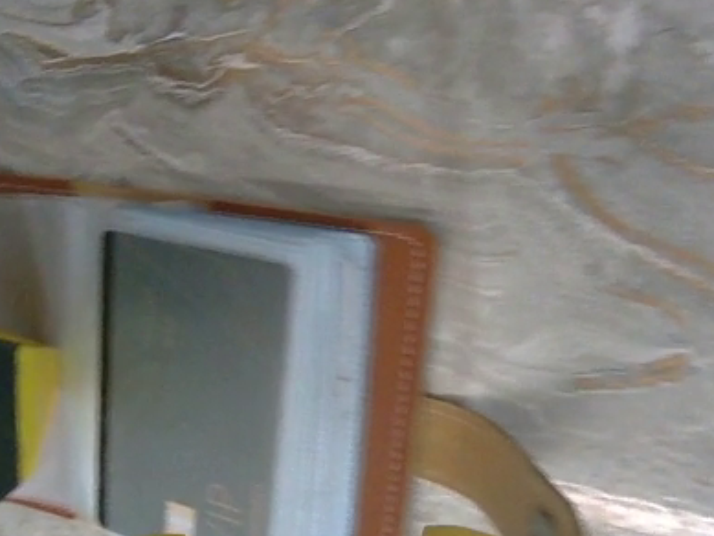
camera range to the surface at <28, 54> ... 190 mm
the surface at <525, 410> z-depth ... 168 mm
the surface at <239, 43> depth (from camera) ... 172 mm
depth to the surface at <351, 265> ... 165 mm
